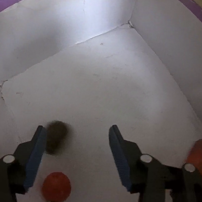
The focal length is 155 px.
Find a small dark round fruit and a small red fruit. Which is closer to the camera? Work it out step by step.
Small dark round fruit: pixel (57, 137), depth ≈ 17.9 cm
Small red fruit: pixel (56, 187), depth ≈ 13.9 cm
Depths: 13.9 < 17.9
Closer: small red fruit
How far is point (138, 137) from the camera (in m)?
0.181
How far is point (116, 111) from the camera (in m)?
0.192
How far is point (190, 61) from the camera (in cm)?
16.9
